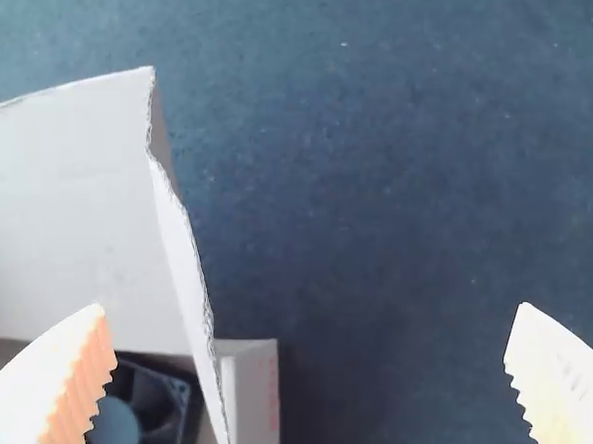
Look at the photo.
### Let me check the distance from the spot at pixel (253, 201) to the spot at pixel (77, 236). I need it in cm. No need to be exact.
14

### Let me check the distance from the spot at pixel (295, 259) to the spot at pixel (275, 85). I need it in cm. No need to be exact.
11

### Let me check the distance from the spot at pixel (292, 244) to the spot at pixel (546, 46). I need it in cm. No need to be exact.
22

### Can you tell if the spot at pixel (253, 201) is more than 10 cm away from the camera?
Yes.

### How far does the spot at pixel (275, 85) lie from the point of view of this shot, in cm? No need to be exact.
35

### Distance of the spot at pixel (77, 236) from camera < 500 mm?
Yes.

